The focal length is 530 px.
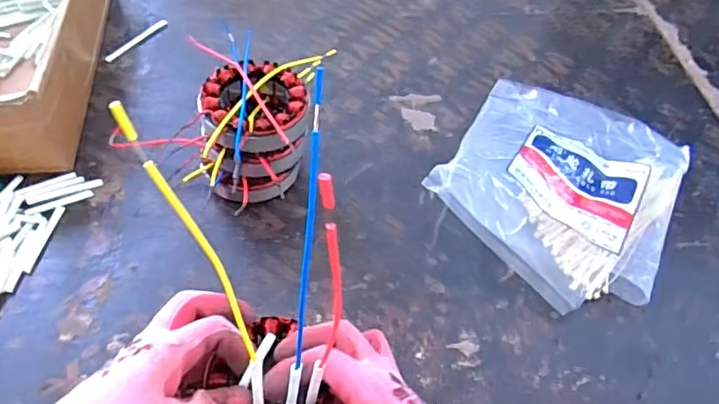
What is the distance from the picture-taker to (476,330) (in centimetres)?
42.0

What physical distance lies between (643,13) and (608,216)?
378 millimetres

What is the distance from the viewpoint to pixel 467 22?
0.672 metres

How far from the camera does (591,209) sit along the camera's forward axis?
474mm

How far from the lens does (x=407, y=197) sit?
499 mm

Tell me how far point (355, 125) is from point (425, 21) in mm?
210

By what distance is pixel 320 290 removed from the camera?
0.434m

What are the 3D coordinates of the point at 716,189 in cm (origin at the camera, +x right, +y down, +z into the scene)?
(35.1, -1.2, 52.3)

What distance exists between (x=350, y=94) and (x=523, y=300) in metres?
0.279

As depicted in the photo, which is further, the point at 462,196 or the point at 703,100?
the point at 703,100

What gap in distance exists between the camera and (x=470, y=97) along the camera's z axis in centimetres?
58.3

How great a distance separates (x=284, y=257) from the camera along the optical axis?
1.483 feet

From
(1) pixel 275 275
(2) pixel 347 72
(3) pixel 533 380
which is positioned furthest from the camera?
(2) pixel 347 72

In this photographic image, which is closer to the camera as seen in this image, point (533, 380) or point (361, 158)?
point (533, 380)

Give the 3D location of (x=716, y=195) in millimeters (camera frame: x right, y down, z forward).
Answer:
(348, -6, 518)

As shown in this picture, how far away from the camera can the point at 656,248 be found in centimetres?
46.3

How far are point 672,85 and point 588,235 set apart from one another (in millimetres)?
282

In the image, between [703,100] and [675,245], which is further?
[703,100]

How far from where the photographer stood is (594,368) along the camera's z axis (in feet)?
1.333

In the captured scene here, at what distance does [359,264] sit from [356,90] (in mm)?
216

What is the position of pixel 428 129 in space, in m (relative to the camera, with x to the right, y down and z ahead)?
(0.072, -0.076, 0.554)

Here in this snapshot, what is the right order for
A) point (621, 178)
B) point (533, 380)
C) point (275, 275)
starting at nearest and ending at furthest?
point (533, 380) → point (275, 275) → point (621, 178)

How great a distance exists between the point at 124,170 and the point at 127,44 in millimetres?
189
